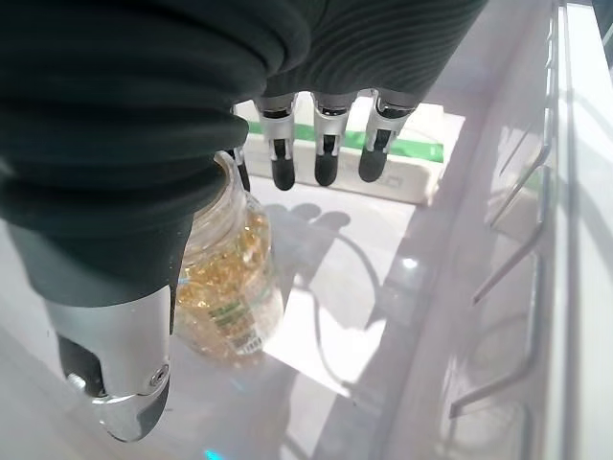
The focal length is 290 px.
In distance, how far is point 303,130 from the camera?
26.6 cm

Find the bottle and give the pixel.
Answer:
(231, 288)

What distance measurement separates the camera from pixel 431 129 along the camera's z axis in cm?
24.6
